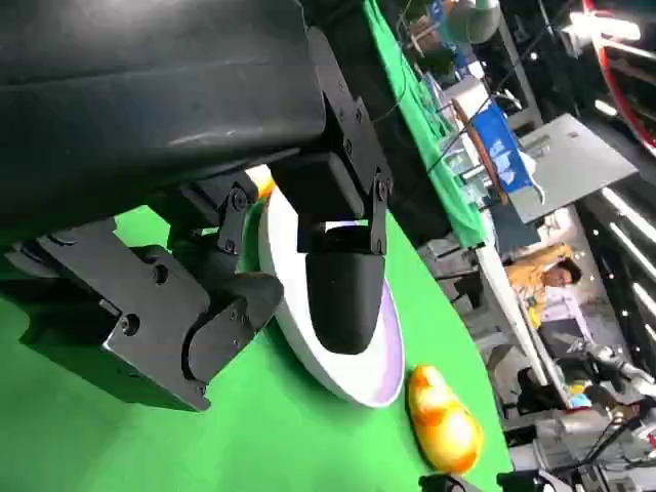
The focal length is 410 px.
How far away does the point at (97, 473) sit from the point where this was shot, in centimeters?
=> 13.5 cm
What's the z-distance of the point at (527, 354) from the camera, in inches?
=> 53.0 in
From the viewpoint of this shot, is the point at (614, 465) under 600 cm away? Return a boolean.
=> true
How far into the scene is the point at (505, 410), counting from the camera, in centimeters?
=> 356.4 cm
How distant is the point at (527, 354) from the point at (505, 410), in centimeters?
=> 262.7 cm
